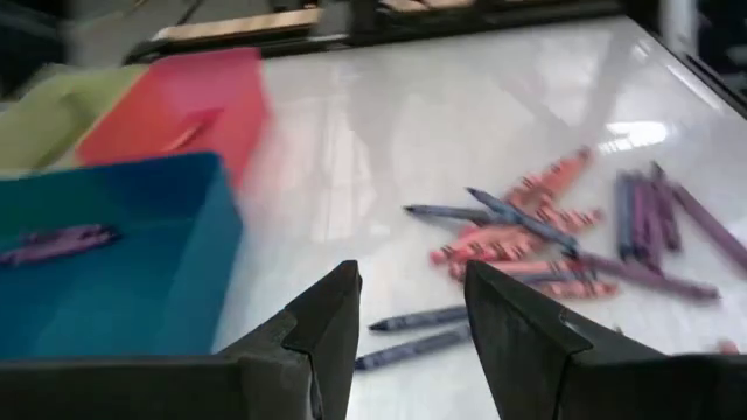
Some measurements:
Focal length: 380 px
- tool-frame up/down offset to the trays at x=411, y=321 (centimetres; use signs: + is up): -10
